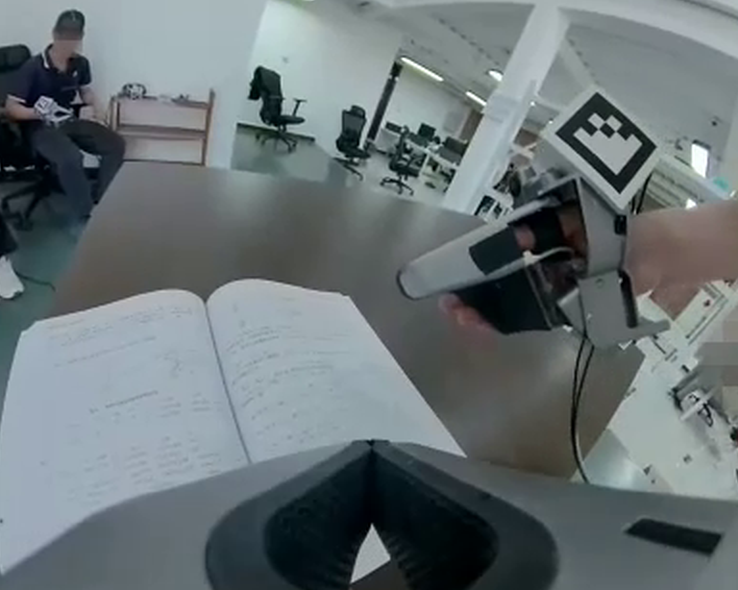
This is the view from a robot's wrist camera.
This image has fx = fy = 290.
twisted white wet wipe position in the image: Twisted white wet wipe not visible
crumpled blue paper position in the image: Crumpled blue paper not found
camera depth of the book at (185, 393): 0.20 m
